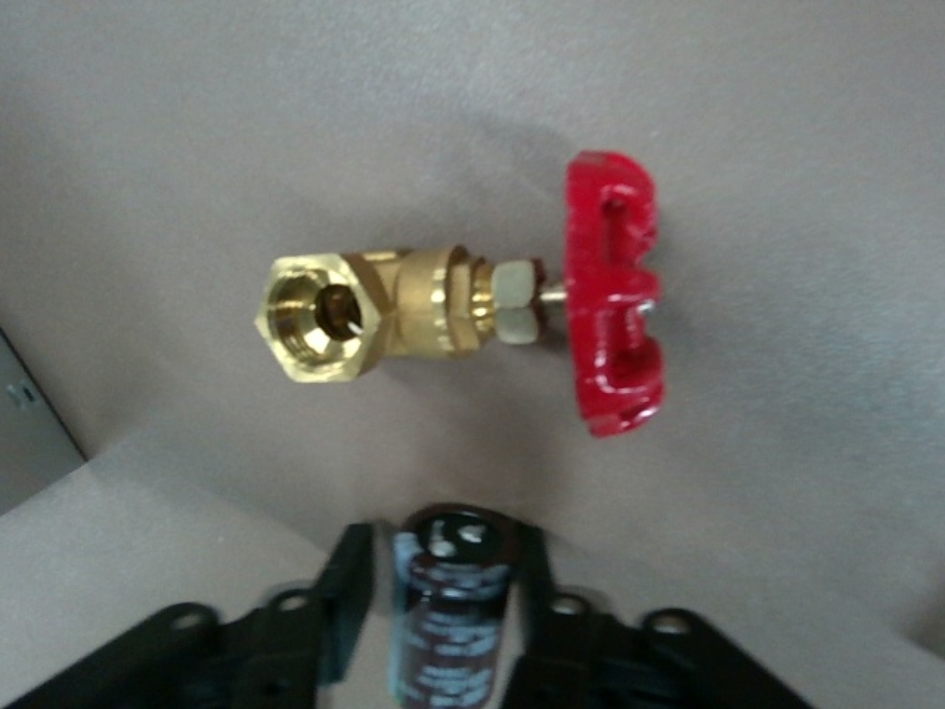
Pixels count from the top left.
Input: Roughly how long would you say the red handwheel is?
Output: 2.0 inches.
